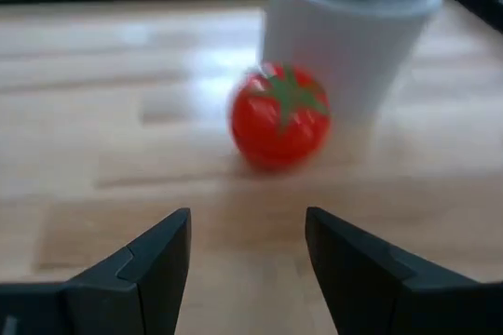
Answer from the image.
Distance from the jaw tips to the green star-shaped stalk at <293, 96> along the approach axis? 5.4 cm
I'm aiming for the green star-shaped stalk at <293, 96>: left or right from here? right
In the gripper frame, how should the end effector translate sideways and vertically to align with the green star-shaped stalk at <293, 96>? 2.3 cm right; 3.6 cm up
